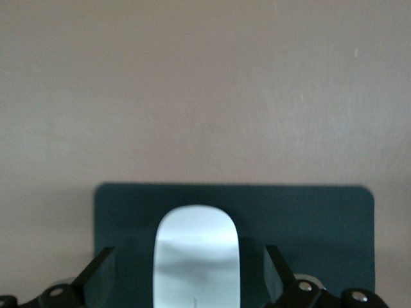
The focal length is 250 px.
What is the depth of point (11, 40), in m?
0.19
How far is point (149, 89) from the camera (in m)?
0.18
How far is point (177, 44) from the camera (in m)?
0.18
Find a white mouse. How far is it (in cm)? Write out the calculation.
Location: (196, 257)
Endpoints: (153, 256), (239, 256)
Span in the image = 239 − 153 = 86 px
Real span ≈ 5.8 cm
Distance from the camera = focal length × real span / span in the image = 250 × 5.8 / 86 = 16.9 cm
